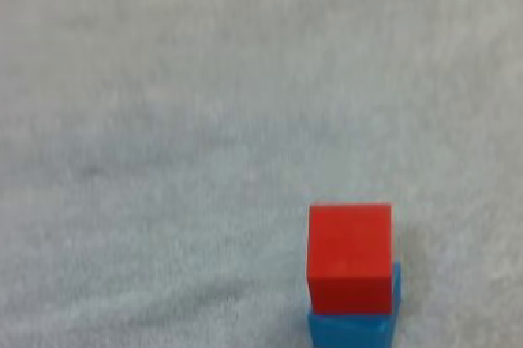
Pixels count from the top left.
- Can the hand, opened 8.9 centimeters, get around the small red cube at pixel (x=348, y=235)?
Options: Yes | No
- Yes
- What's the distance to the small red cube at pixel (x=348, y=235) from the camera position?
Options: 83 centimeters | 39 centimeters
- 39 centimeters
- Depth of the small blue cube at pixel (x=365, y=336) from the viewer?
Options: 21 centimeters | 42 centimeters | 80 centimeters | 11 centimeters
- 42 centimeters
